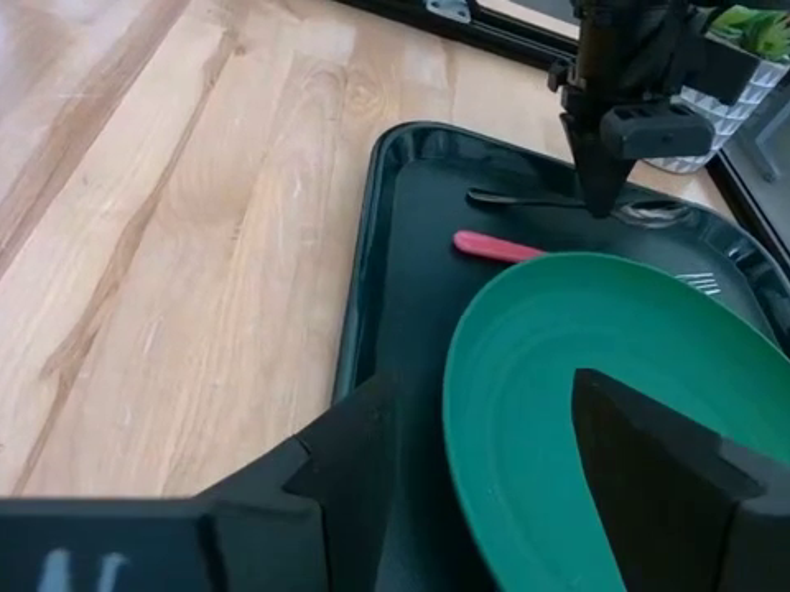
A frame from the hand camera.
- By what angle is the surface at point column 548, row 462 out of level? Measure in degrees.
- ~2°
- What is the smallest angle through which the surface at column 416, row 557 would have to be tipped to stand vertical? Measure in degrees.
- ~88°
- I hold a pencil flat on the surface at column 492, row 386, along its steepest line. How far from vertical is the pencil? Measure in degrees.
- ~65°
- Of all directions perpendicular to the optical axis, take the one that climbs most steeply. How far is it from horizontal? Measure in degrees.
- ~43°
